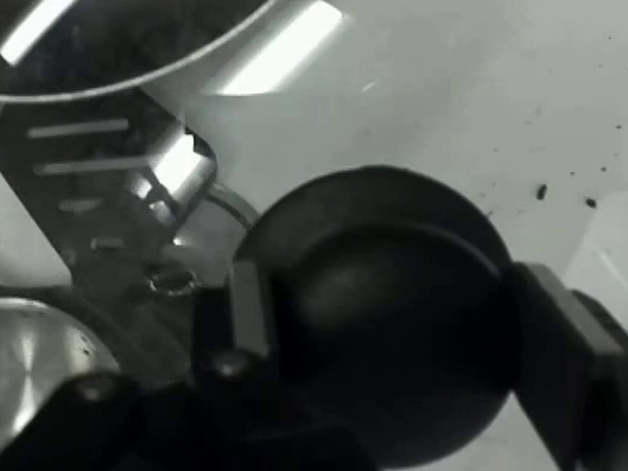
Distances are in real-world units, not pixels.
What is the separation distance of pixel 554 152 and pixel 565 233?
0.124 ft

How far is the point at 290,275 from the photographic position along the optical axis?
0.160m

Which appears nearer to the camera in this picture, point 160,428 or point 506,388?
point 160,428

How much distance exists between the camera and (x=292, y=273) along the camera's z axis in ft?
0.526

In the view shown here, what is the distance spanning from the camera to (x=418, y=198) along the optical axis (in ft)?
0.562

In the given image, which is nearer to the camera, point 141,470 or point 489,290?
point 141,470

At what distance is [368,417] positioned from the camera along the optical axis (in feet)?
0.521

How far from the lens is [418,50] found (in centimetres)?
38.6

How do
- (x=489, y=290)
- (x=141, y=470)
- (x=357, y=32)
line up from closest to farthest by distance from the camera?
(x=141, y=470), (x=489, y=290), (x=357, y=32)

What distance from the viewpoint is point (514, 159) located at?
39.8 cm

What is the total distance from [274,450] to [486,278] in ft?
0.236

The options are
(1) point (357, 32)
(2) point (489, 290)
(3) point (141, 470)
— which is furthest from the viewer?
(1) point (357, 32)

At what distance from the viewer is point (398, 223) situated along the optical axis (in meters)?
0.162

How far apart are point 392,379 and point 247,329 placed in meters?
0.032

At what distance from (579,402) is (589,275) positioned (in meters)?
0.287

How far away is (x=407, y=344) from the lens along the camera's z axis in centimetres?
15.7

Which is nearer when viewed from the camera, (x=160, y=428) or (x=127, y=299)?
(x=160, y=428)

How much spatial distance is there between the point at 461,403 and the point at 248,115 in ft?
0.836

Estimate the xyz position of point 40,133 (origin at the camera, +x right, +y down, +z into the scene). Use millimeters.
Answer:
(-123, -46, 380)

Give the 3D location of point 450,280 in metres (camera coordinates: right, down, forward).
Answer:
(0.024, 0.008, 0.158)

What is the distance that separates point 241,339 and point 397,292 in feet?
0.110

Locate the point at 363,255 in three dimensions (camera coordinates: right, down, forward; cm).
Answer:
(0.9, 0.4, 15.8)

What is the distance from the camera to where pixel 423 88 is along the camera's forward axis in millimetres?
390
